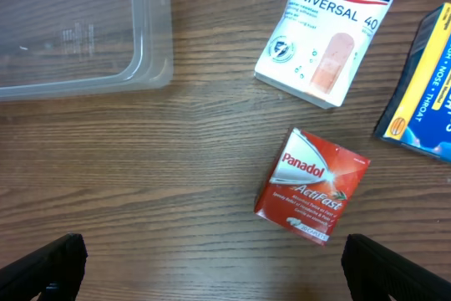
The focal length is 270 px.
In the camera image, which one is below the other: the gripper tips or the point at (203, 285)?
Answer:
The point at (203, 285) appears below the gripper tips in the camera image.
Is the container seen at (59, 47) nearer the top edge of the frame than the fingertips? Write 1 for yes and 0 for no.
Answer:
1.
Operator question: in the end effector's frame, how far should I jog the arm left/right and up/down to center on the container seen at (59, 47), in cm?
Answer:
Shift 17.5cm left and 5.0cm up.
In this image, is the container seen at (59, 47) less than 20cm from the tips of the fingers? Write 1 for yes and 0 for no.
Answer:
0
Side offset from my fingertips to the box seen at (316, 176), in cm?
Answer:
Maybe 9.1cm right.
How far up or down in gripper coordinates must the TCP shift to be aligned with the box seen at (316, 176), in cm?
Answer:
It's 4.8cm down in the gripper's frame.
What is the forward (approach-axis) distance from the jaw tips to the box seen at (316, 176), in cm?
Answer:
I'd say 13.5cm.
